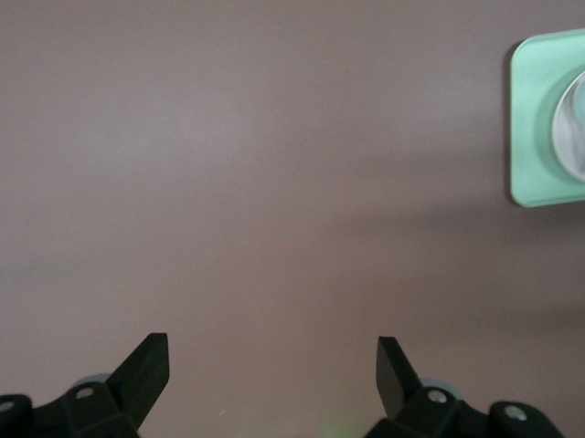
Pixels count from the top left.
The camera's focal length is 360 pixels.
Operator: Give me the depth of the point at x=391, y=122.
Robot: ~57 centimetres
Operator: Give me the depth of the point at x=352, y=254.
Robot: ~62 centimetres
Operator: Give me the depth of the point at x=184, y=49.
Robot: ~55 centimetres
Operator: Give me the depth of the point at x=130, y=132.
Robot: ~58 centimetres
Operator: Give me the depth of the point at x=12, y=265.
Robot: ~63 centimetres
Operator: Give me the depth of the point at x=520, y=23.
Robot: ~54 centimetres
